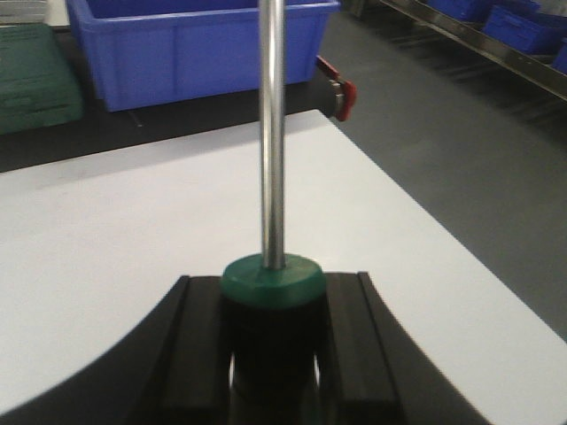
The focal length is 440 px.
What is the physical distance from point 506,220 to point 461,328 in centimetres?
156.8

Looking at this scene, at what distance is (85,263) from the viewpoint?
1.957 ft

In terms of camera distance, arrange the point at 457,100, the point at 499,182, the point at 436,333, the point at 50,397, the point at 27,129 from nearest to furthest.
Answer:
the point at 50,397, the point at 436,333, the point at 27,129, the point at 499,182, the point at 457,100

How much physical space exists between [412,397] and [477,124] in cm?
274.2

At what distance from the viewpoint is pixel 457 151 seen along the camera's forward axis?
2.291 meters

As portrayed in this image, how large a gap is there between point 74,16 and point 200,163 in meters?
0.341

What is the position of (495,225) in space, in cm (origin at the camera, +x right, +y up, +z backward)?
(95.8, -13.9, -190.9)

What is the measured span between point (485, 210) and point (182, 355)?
6.973 ft

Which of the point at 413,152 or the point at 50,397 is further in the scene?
the point at 413,152

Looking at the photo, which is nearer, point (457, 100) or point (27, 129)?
point (27, 129)

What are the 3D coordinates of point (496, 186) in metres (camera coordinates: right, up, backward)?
(1.068, 0.033, -2.118)

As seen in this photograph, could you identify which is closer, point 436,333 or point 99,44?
point 436,333

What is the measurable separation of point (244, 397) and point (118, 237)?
58.0 cm

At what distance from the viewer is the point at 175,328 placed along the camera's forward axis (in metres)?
0.088

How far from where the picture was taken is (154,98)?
32.01 inches

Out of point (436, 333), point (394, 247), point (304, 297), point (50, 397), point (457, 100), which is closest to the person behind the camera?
point (50, 397)

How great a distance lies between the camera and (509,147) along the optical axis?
2389mm

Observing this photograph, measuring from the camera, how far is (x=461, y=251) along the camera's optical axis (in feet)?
2.254

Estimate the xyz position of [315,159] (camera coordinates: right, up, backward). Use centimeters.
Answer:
(7.9, 6.4, -83.2)

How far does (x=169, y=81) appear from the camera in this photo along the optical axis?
802mm

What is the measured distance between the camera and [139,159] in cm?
77.0

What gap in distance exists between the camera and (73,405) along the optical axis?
0.065 m

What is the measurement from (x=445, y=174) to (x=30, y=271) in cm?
194.1
